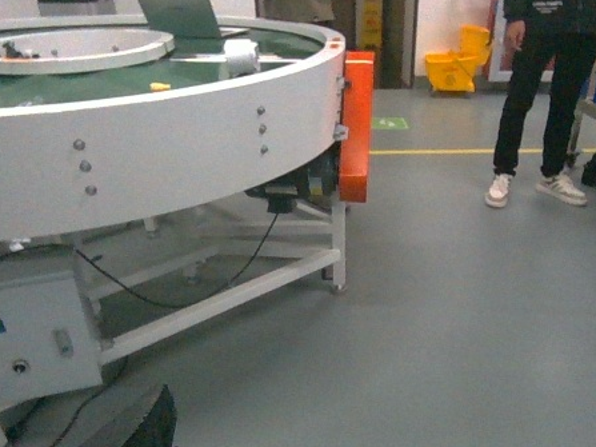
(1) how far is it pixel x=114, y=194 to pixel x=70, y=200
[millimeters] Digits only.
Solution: 78
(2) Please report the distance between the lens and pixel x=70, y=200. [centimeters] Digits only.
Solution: 106.8
